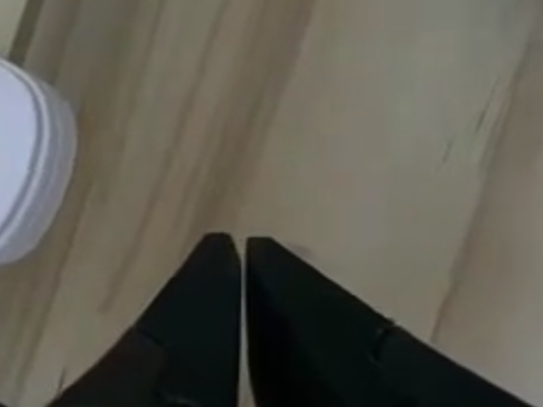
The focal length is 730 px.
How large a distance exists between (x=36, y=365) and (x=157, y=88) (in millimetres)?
180

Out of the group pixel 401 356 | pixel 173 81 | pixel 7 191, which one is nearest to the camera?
pixel 401 356

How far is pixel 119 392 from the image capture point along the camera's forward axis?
62mm

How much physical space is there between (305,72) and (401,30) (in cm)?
5.5

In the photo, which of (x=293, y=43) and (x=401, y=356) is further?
(x=293, y=43)

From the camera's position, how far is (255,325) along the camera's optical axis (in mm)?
91

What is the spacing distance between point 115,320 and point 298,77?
0.568 feet

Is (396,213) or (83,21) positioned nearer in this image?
(396,213)

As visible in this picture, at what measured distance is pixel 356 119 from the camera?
15.43 inches

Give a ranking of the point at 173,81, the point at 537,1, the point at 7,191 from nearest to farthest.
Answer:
the point at 7,191
the point at 537,1
the point at 173,81

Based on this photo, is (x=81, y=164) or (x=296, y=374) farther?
(x=81, y=164)

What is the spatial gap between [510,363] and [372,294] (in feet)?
0.233

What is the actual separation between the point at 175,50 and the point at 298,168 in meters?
0.101

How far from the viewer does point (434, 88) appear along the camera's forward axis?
0.384m

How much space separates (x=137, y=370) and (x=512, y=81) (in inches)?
13.59

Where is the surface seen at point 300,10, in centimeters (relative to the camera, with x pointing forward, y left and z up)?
(40.1, -1.5, 10.8)

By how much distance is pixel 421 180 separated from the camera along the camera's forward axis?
15.07 inches

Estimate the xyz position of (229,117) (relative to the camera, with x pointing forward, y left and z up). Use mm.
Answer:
(407, 25, 49)

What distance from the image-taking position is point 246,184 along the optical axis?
403 mm

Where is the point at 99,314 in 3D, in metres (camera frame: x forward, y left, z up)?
(0.417, 0.101, -0.064)

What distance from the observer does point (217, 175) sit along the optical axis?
407mm

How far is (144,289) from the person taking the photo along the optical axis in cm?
41.2

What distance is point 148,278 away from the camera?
16.24 inches
